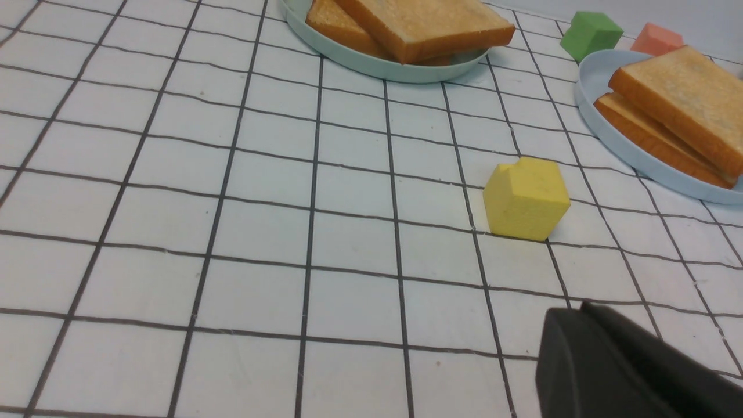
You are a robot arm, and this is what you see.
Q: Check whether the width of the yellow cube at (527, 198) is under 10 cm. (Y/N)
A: Y.
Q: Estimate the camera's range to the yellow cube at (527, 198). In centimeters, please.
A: Around 29.3 cm.
